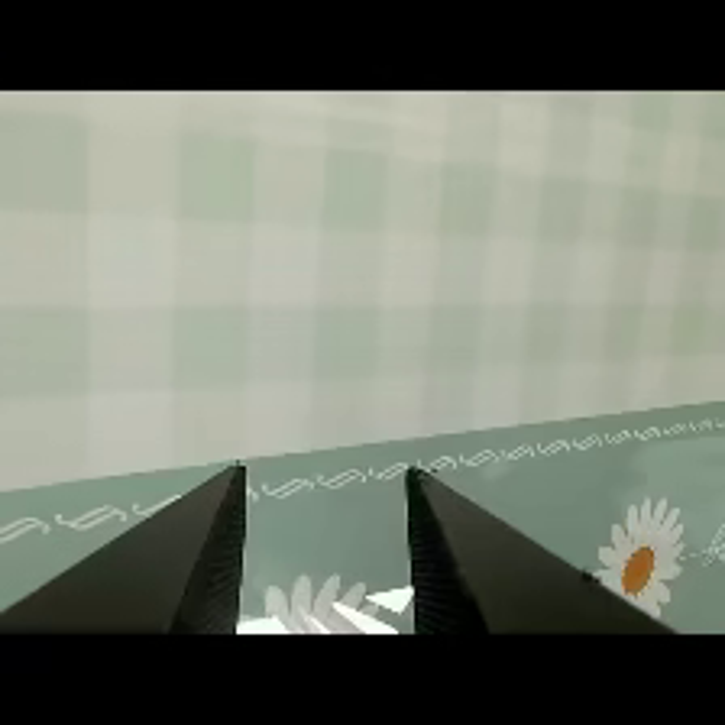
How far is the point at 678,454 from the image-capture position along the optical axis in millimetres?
603

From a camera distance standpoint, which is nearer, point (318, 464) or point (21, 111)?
point (21, 111)

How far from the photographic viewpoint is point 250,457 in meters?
0.393

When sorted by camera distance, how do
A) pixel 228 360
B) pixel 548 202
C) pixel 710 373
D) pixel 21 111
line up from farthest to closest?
pixel 710 373, pixel 548 202, pixel 228 360, pixel 21 111

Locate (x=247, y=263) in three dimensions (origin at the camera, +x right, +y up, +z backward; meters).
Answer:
(-0.043, 0.053, -0.373)

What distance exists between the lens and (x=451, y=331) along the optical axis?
453 millimetres

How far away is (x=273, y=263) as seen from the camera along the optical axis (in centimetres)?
38.1

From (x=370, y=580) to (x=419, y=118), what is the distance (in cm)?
26.1

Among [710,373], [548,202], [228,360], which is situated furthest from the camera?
[710,373]

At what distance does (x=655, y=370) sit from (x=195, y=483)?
358mm

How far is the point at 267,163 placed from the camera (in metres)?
0.369

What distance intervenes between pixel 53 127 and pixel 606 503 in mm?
443

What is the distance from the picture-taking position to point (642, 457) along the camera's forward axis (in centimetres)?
57.8

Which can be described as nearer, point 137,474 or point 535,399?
point 137,474

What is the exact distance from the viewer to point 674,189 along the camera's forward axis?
0.536 metres

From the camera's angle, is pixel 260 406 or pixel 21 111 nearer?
pixel 21 111

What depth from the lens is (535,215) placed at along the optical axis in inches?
18.53

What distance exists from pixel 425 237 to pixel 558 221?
10.5 cm

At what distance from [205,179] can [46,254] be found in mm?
78

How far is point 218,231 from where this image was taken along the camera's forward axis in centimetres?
36.2

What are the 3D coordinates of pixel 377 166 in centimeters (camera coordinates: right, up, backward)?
(2.0, 10.8, -40.3)

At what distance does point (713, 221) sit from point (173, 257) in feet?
1.360

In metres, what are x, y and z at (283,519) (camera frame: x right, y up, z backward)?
(-0.029, -0.077, -0.411)
